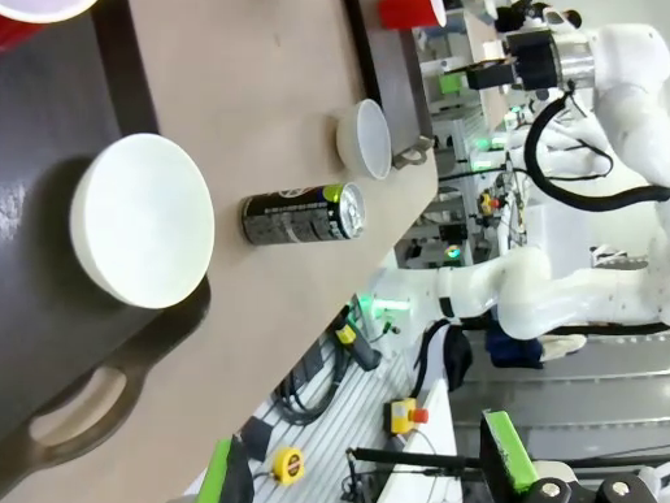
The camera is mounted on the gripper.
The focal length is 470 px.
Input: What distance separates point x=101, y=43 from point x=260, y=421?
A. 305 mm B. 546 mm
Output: B
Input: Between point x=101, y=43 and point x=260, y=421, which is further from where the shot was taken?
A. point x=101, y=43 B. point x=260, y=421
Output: B
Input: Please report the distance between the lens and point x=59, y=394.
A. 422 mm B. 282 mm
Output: B
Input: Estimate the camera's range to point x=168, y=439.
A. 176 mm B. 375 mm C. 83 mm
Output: B
